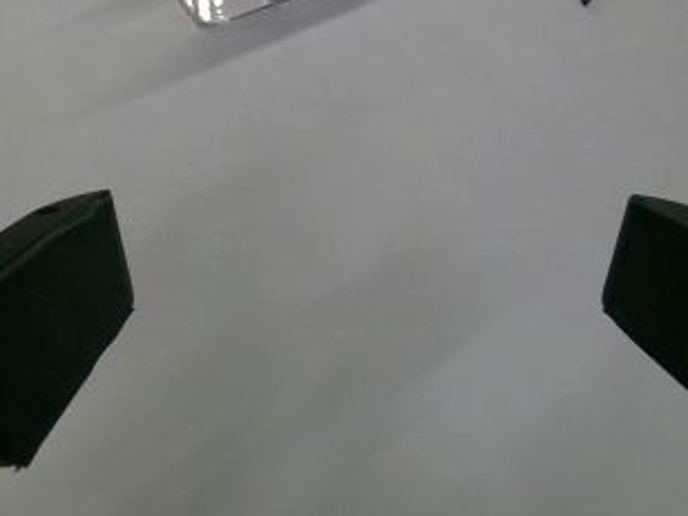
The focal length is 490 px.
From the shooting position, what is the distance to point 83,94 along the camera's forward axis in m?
0.221

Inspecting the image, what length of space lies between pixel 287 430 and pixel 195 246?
0.078 metres

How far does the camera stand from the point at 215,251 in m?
0.189

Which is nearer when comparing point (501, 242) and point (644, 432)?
point (644, 432)

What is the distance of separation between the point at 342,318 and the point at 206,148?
98 millimetres

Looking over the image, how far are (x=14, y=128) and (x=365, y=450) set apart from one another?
0.656 feet

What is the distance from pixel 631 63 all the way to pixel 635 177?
0.256 ft

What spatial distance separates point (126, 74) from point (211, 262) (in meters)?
0.112

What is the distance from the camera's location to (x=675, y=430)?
0.169m

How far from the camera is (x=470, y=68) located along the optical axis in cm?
24.6

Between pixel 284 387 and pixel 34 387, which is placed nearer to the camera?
pixel 34 387

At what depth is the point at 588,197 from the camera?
21.2 cm

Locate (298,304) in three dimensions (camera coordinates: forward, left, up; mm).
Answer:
(181, 17, -17)

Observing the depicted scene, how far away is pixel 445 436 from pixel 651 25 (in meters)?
0.260

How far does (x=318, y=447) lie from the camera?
15.8 cm

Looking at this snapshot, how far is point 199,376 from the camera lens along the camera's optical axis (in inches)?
6.54

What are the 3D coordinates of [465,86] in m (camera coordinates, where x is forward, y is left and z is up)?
(0.240, -0.060, 0.085)

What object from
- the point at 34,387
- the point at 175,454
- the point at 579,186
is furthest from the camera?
the point at 579,186

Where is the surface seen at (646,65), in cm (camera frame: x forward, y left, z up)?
(25.5, -16.0, 10.2)

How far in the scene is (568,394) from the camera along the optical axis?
172mm

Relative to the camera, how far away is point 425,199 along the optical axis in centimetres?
20.6

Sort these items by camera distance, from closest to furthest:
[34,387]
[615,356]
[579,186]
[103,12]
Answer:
1. [34,387]
2. [615,356]
3. [579,186]
4. [103,12]

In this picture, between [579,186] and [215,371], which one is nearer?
[215,371]
